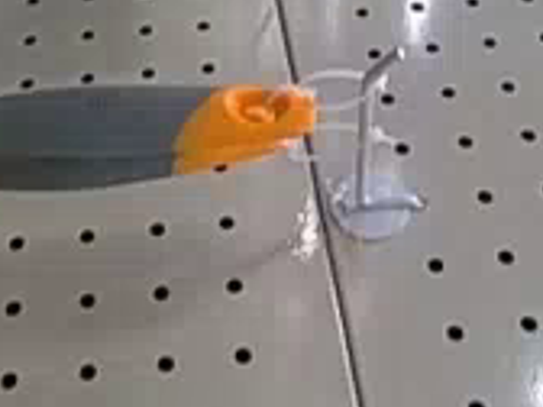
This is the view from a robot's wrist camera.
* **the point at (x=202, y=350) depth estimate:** 0.265 meters.
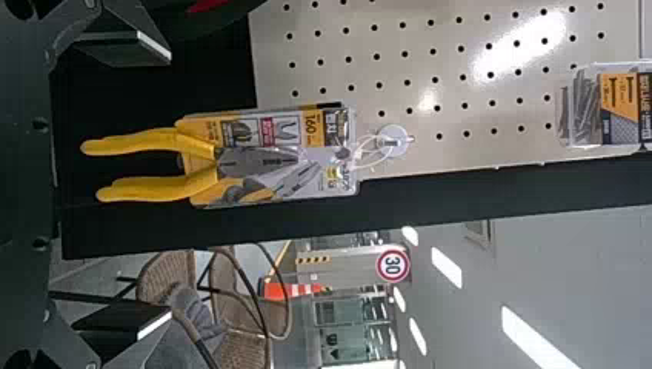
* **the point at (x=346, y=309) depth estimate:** 4.562 meters.
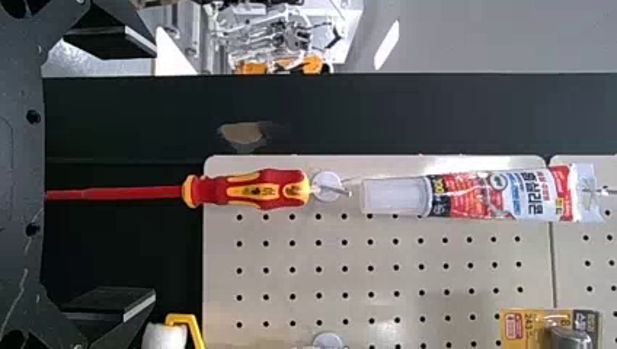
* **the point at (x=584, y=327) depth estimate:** 0.275 meters.
